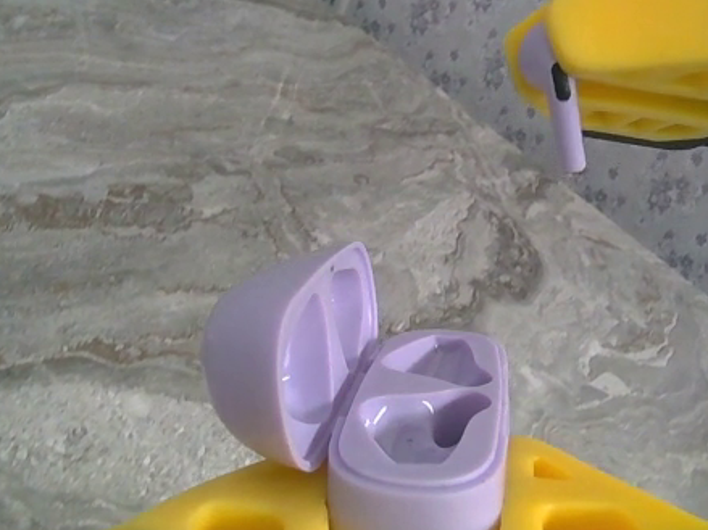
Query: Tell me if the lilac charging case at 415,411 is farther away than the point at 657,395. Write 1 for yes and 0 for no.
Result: 0
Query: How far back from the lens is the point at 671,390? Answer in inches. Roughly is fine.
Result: 18 in from the camera.
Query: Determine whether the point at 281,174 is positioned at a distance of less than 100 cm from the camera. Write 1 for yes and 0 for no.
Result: 1
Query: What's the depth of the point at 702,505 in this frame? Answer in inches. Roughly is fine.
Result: That's 15 in.
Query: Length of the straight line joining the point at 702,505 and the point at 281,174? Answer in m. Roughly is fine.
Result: I'd say 0.35 m.
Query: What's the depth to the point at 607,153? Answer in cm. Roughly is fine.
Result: 67 cm from the camera.
